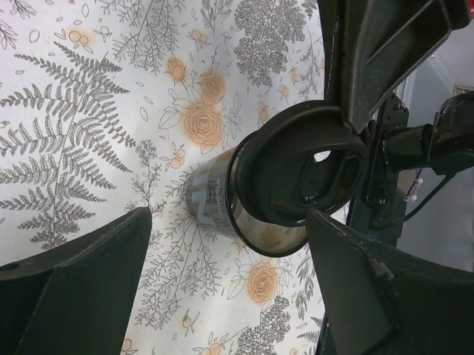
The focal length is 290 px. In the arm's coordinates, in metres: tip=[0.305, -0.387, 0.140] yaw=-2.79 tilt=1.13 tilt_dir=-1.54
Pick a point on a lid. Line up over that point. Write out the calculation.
Lid: pixel (282, 181)
Going straight down, the gripper lands at: (154, 218)
Offset right in the picture: about 0.027 m
Offset up in the picture: about 0.019 m
Picture right, in the arm's axes = (cos(yaw), sin(yaw)) = (cos(-2.79), sin(-2.79)) = (-0.939, -0.344)
Picture up, in the arm's axes = (-sin(yaw), cos(yaw)) = (0.344, -0.939)
Move = offset right * picture right + offset up * picture up = 0.027 * (-0.939, -0.344) + 0.019 * (0.344, -0.939) = (-0.019, -0.027) m
New position = tip + move = (0.305, -0.387) + (-0.019, -0.027) = (0.286, -0.414) m
Distance to move = sqrt((-0.019)^2 + (-0.027)^2) = 0.033 m
Already lined up (within 0.02 m)? 0.033 >= 0.02, so no
